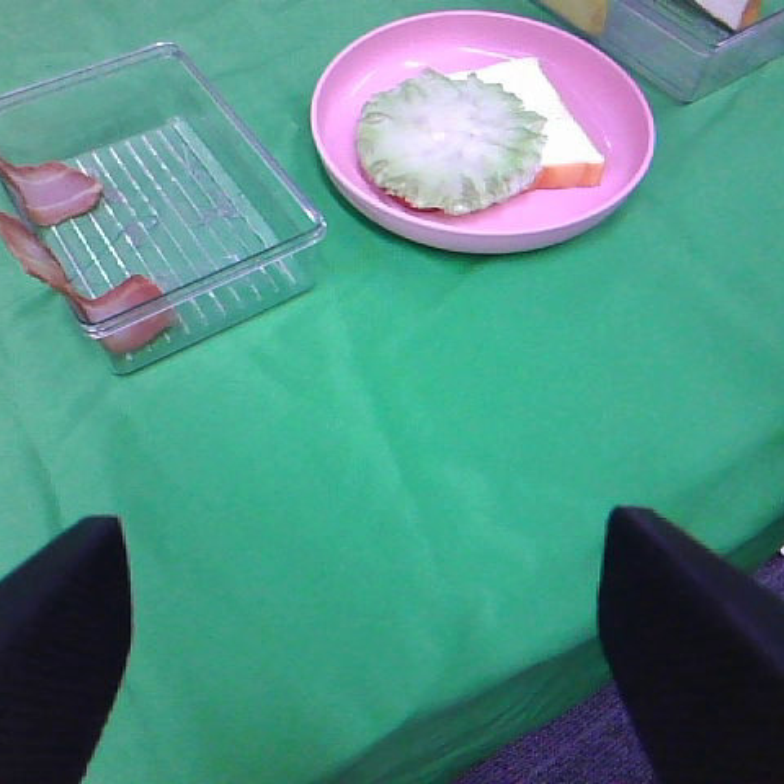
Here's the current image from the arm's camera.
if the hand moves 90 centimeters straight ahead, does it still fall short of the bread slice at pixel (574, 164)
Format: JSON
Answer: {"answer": false}
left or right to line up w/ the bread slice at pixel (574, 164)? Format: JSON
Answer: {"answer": "right"}
